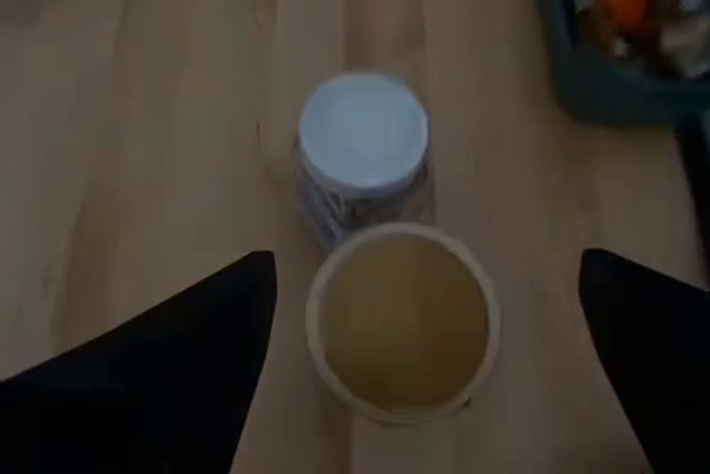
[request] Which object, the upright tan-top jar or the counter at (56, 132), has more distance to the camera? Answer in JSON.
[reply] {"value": "counter"}
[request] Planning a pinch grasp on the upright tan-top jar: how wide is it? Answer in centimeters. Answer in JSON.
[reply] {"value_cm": 5.7}
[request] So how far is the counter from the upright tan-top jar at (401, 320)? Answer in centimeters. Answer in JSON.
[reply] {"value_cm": 23.4}
